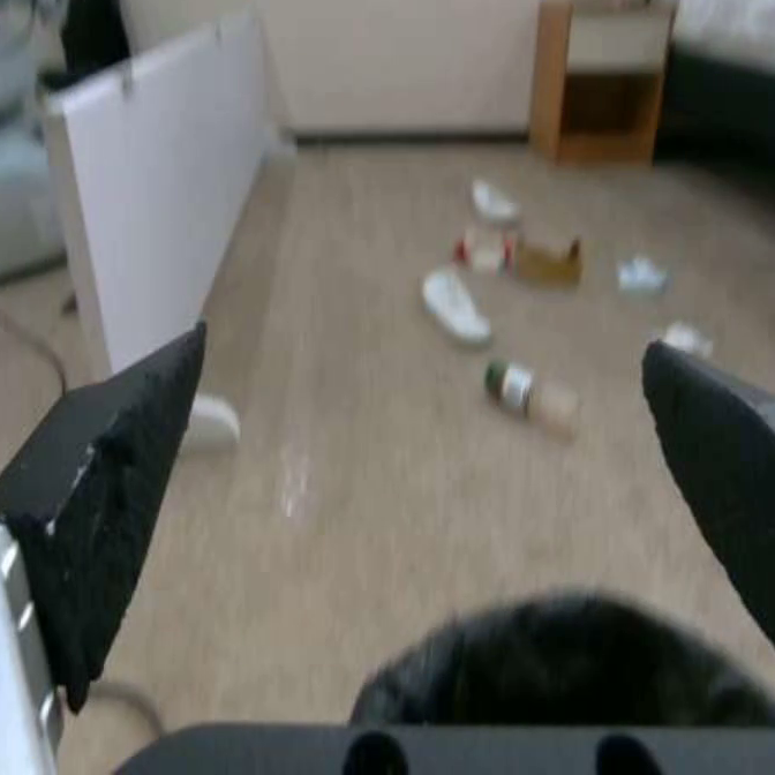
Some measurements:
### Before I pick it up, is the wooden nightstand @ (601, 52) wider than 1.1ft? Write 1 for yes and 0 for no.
1

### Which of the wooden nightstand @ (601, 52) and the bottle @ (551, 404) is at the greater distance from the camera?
wooden nightstand

